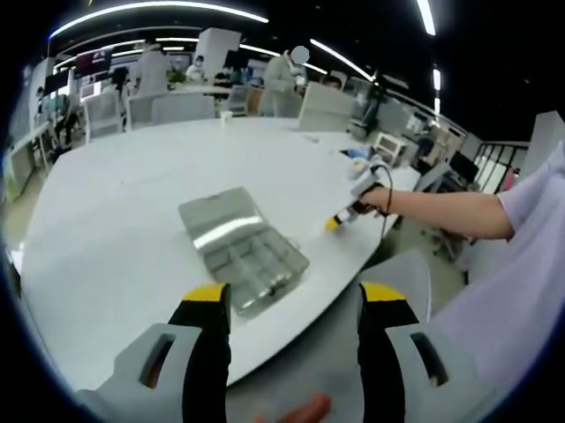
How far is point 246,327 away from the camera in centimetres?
25.5

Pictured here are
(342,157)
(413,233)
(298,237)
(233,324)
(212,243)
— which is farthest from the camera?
(413,233)

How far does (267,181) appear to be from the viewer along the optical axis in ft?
2.033

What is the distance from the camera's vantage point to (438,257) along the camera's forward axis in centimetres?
175.3

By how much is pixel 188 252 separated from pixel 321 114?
130.8cm

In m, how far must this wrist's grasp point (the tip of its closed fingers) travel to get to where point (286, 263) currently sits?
0.211

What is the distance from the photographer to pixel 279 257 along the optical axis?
334mm

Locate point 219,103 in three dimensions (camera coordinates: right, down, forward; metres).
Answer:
(-1.142, -1.624, 2.548)

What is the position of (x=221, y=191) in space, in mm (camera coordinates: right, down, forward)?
(-200, -38, 516)

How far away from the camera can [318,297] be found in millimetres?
334

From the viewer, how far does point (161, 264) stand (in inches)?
11.43

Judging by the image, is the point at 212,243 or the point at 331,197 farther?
the point at 331,197

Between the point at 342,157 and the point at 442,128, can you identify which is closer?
the point at 342,157

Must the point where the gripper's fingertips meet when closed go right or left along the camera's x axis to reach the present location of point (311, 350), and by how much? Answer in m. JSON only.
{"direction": "right", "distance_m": 0.038}

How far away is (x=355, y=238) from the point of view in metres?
0.502

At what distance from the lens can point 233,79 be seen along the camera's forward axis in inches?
120.97

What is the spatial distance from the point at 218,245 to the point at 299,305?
0.186 meters

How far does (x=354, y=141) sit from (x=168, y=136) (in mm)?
1393

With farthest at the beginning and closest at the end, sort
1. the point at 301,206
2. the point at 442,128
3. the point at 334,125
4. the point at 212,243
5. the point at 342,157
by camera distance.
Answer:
the point at 442,128
the point at 334,125
the point at 342,157
the point at 301,206
the point at 212,243

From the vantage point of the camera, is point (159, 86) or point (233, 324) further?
point (159, 86)

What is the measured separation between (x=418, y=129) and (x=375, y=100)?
11.624 ft

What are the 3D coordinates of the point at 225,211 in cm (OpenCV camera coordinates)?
(-13.6, 1.3, 37.7)

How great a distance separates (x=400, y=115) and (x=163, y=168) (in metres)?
5.571

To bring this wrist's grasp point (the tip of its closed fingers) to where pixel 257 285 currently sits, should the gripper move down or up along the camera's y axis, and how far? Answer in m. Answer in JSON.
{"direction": "down", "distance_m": 0.079}

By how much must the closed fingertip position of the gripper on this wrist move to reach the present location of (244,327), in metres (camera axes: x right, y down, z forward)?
(-0.074, 0.151, 0.130)

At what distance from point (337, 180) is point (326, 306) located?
0.557 m

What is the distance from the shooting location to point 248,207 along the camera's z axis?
0.407m
